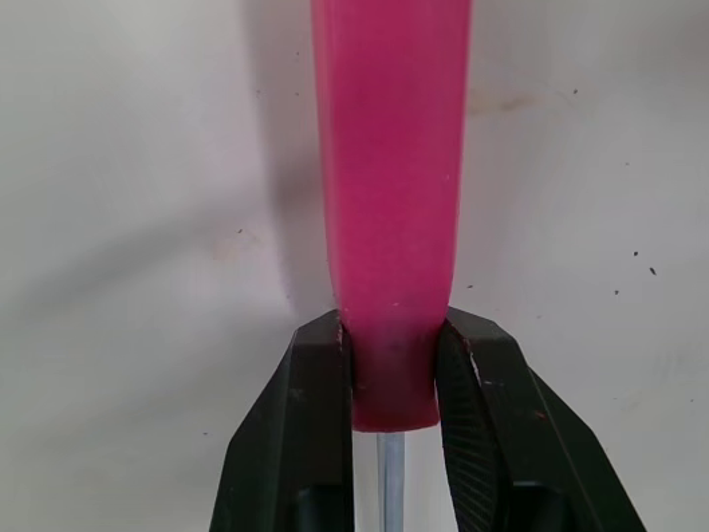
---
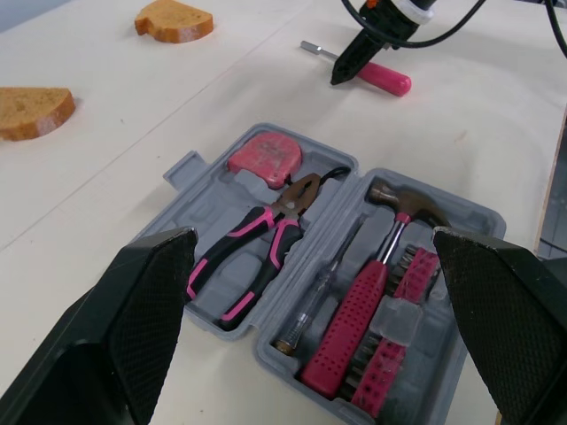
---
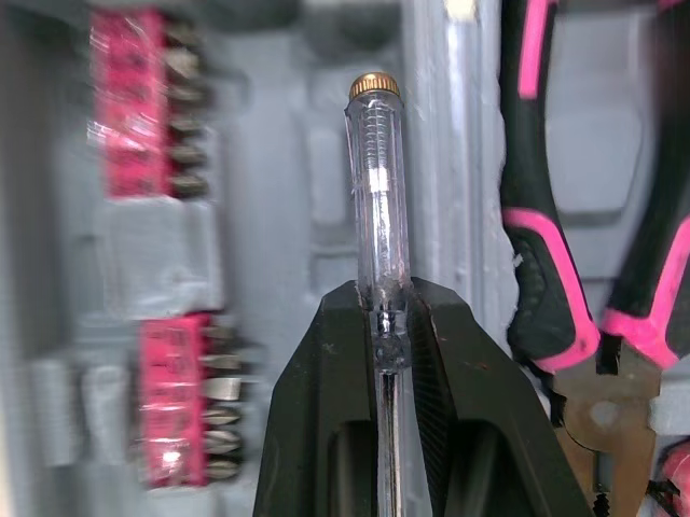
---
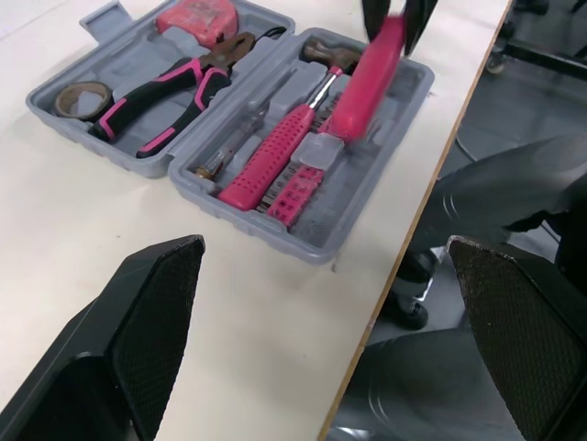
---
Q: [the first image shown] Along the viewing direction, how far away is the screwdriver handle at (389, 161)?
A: 0.075 m.
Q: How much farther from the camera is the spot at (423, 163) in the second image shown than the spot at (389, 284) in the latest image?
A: 0.128 m.
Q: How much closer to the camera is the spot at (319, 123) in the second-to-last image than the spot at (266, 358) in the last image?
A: 0.077 m.
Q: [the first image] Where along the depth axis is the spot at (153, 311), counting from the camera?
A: 0.095 m.
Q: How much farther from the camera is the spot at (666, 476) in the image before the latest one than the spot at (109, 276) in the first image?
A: 0.028 m.
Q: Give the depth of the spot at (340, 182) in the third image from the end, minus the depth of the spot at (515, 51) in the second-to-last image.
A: 0.214 m.
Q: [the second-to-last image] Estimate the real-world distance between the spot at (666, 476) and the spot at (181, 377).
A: 0.139 m.
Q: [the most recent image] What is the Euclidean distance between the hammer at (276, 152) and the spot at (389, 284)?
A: 0.112 m.
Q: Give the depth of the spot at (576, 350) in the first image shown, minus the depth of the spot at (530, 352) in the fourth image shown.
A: 0.042 m.
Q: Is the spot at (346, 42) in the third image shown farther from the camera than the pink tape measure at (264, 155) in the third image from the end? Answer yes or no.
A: No.
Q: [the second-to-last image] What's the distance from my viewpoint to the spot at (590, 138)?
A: 0.108 m.
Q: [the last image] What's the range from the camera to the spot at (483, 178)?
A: 0.428 m.
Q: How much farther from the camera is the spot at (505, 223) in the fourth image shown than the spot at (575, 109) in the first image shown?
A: 0.334 m.
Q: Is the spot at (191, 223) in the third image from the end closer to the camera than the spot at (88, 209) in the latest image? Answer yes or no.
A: No.
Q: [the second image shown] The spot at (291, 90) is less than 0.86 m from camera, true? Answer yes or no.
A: Yes.
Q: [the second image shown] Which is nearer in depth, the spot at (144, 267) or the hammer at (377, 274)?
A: The spot at (144, 267).
